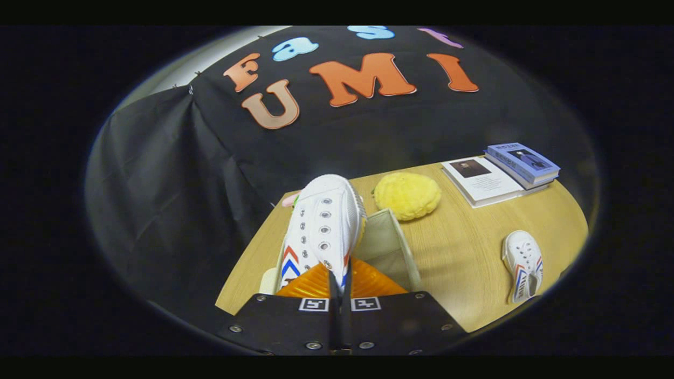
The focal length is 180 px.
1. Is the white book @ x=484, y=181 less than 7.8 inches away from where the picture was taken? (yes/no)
No
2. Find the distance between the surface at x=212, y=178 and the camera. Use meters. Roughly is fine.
0.78 meters
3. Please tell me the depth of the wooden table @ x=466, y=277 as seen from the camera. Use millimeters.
208 millimeters
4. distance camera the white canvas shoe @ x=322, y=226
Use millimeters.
140 millimeters
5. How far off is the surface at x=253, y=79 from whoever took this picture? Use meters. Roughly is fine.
0.57 meters
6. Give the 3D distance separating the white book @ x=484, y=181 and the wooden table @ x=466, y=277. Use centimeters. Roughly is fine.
32 centimeters
